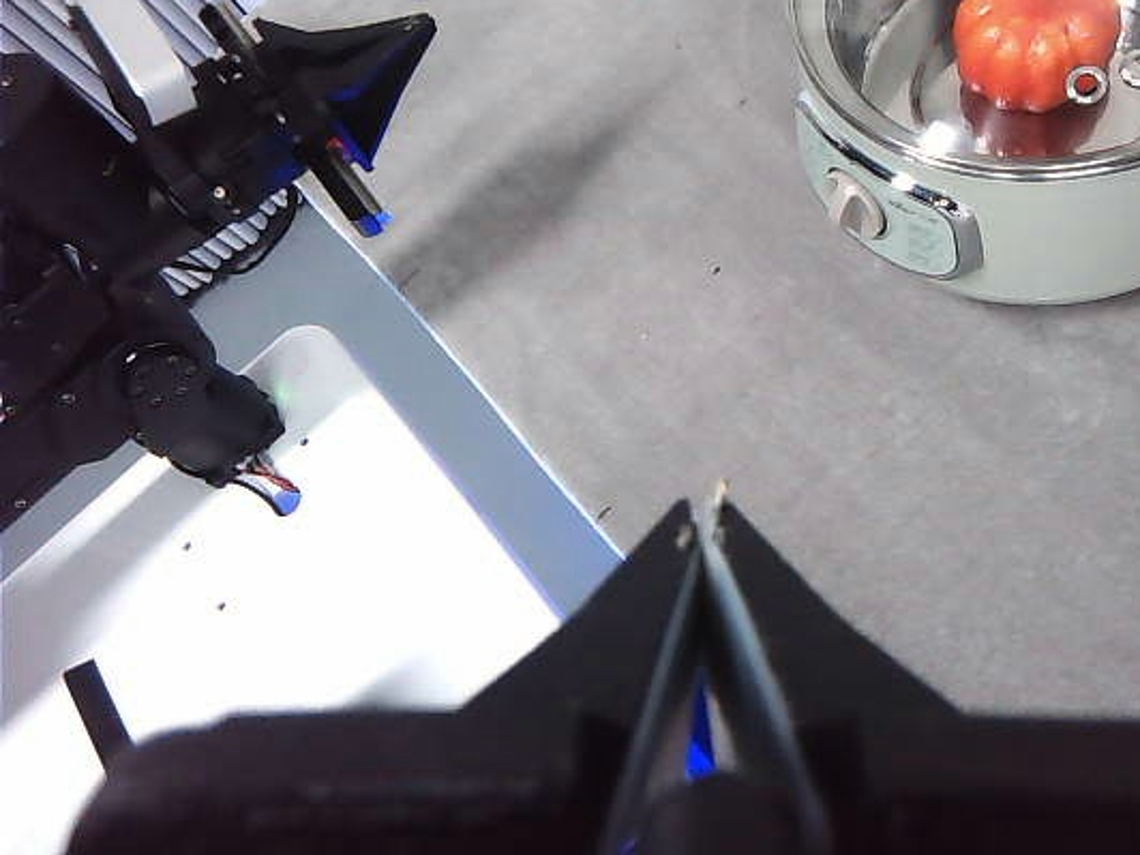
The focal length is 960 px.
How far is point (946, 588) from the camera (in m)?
0.47
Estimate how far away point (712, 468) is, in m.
0.52
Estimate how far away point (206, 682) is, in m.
0.54
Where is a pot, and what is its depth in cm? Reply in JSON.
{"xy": [1078, 202], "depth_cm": 41.0}
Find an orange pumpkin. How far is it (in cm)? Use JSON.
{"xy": [1036, 24], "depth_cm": 46.2}
